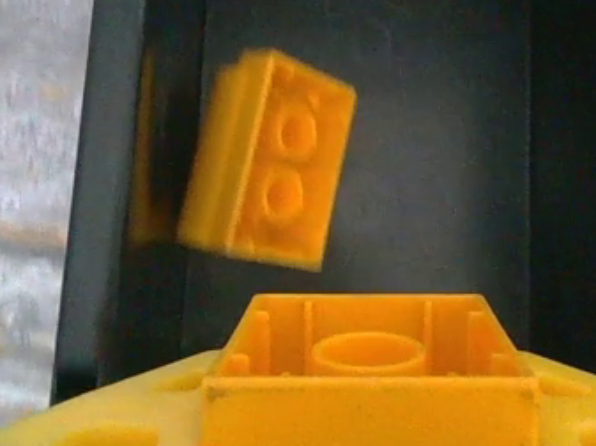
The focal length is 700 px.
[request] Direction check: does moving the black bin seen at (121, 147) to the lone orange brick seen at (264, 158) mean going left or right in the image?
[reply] right
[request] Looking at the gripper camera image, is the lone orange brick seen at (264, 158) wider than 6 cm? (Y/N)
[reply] N
